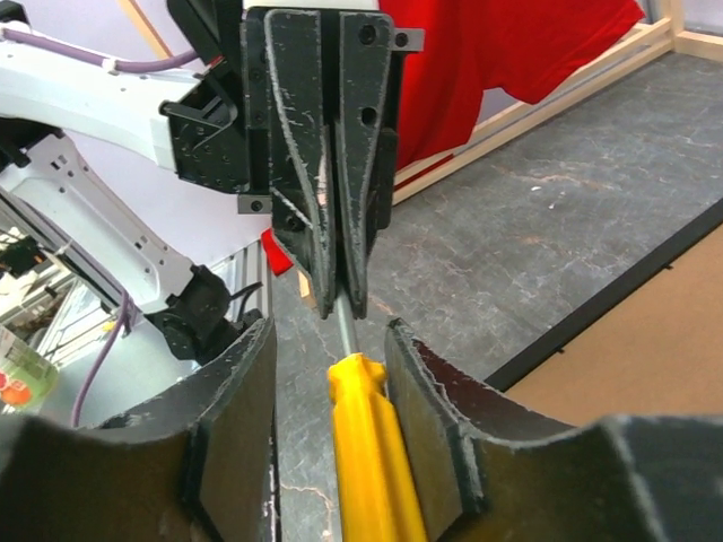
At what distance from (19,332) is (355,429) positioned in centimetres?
146.8

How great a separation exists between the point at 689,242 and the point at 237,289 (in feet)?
1.955

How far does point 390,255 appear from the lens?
2.131 feet

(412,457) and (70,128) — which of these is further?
(70,128)

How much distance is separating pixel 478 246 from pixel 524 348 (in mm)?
166

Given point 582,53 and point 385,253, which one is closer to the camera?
point 582,53

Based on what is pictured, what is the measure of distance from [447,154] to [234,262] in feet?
1.332

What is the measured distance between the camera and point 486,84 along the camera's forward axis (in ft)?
1.975

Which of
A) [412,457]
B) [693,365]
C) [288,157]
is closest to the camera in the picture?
[412,457]

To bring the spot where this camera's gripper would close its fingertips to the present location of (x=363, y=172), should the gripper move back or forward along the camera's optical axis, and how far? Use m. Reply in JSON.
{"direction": "forward", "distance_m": 0.044}

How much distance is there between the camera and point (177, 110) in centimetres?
31.4

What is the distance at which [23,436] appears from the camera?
0.032 m

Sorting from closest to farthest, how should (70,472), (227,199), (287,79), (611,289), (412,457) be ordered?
(70,472)
(412,457)
(287,79)
(611,289)
(227,199)

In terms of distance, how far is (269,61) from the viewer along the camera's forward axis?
19.4 centimetres

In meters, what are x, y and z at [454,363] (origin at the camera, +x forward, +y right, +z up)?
(0.470, 0.088, -0.088)

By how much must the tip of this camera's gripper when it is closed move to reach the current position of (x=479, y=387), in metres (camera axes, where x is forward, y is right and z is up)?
(-0.057, 0.032, -0.005)

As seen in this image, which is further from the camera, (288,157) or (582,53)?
(582,53)

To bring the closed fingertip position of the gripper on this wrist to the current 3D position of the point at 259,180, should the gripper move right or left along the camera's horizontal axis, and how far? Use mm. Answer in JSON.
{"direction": "left", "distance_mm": 43}

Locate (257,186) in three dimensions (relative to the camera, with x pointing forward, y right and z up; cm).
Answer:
(24.9, -5.4, 4.3)

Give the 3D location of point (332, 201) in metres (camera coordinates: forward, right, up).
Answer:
(0.188, -0.011, 0.027)

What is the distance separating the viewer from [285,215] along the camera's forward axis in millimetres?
235

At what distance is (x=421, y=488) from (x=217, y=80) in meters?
0.283

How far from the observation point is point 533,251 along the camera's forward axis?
1.738 feet

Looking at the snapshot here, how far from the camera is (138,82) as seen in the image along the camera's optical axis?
332 mm

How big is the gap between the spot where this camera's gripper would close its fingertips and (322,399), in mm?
388

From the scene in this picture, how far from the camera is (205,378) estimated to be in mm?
93
